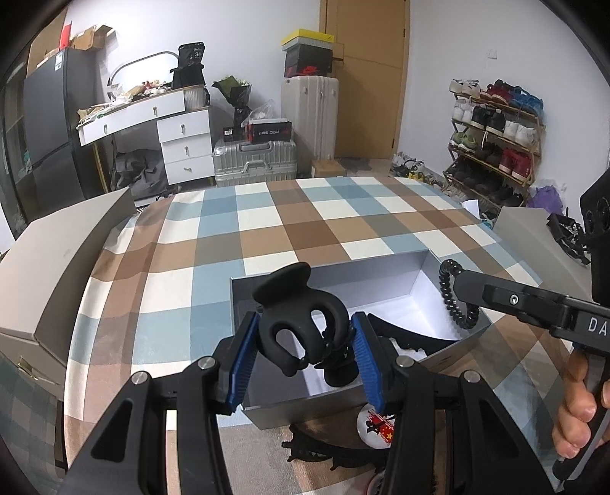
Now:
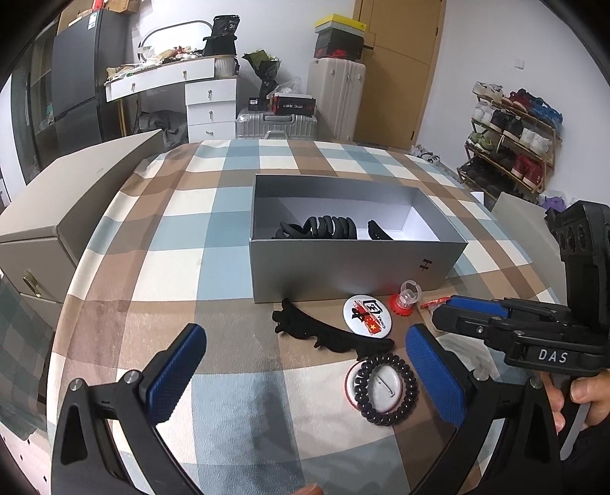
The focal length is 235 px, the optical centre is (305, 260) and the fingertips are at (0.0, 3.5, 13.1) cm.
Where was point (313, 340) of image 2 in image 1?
[328, 462]
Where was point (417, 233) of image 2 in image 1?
[428, 298]
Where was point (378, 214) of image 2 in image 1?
[382, 284]
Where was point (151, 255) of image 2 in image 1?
[136, 370]
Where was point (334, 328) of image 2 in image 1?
[347, 449]
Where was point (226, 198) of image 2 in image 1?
[205, 281]
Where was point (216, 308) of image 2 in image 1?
[220, 437]
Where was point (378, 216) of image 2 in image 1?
[382, 287]
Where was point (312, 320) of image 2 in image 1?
[324, 445]
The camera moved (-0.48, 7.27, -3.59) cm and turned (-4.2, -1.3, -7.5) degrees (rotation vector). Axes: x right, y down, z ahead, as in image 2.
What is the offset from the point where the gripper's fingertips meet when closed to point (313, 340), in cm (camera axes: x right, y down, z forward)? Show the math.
Match in image 1: (328, 462)
Lens distortion: too large to triangulate
Estimated depth ≈ 16.5 cm
Right of the camera ≈ 0.6 cm
Down from the camera ≈ 5.9 cm
From the fingertips = (right, down, depth) - fingertips = (0.6, 5.9, 16.5) - (0.0, 3.5, 13.1) = (0.6, 2.4, 3.4) cm
Would closing now pinch that exact spot? no
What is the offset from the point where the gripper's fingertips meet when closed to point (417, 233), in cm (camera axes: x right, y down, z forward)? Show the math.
Match in image 1: (428, 298)
Lens distortion: too large to triangulate
Estimated depth ≈ 24.7 cm
Right of the camera ≈ 12.8 cm
Down from the camera ≈ -3.1 cm
From the fingertips = (right, down, depth) - fingertips = (12.8, -3.1, 24.7) - (0.0, 3.5, 13.1) = (12.8, -6.6, 11.6) cm
Would closing now pinch that exact spot? no
